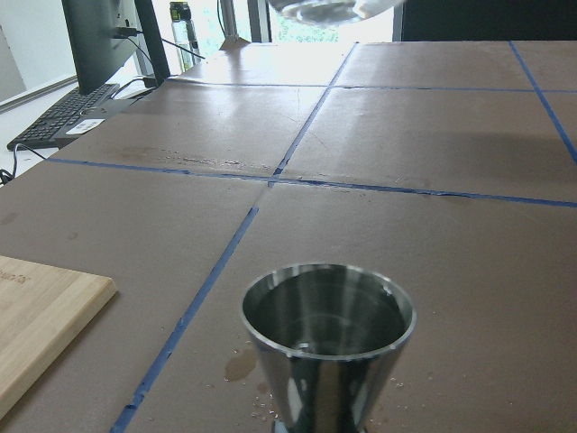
Query: Is the separation between pixel (88, 335) and the camera under 16 cm?
Result: no
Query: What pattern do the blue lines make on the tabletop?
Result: A grid of large rectangles.
Query: Which lies at the greater depth: the taped brown worktop at (469, 153) or pixel (529, 391)?
Result: the taped brown worktop at (469, 153)
Query: please estimate depth for the wooden board at (36, 316)
(in cm)
Result: 37.4 cm
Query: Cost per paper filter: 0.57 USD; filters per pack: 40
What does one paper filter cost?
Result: 0.57 USD
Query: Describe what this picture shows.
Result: A shiny metal cup stands in the foreground on a brown tabletop marked with blue lines, with the edge of a wooden board on the left and a monitor and keyboard behind.
Query: distance from camera to pixel (504, 303), in cm?
Result: 37.0 cm
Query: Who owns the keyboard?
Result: The photo can't tell me that.
